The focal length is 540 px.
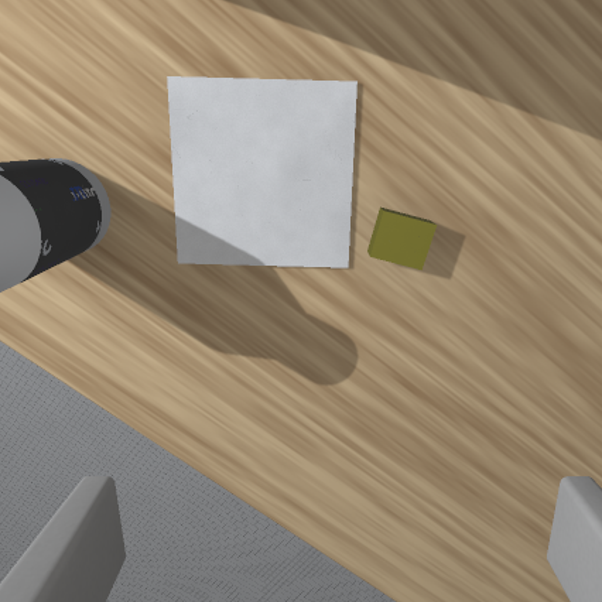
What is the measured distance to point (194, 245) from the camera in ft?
1.104

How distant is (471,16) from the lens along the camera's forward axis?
301mm

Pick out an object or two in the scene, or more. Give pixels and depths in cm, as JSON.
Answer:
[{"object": "bottle", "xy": [3, 223], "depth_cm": 22.8}, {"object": "block", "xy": [402, 238], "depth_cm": 31.7}, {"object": "tile", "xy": [262, 170], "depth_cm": 32.3}]

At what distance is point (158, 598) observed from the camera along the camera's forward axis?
119.6 centimetres

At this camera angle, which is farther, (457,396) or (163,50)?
(457,396)

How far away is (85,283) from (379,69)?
0.717 feet

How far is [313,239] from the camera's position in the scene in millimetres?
333

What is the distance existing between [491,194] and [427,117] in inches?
2.32

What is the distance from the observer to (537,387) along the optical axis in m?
0.361

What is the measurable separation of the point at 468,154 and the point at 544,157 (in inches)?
1.76

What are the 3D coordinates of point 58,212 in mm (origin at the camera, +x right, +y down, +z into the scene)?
(-117, -42, 269)

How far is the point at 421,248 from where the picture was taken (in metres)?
0.318

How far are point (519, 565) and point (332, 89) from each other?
0.365m

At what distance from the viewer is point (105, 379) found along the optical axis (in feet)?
1.205

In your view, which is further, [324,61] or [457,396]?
[457,396]

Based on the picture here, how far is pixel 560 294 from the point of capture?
0.342m

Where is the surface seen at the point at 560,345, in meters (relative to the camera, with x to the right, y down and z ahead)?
(0.170, 0.029, 0.352)
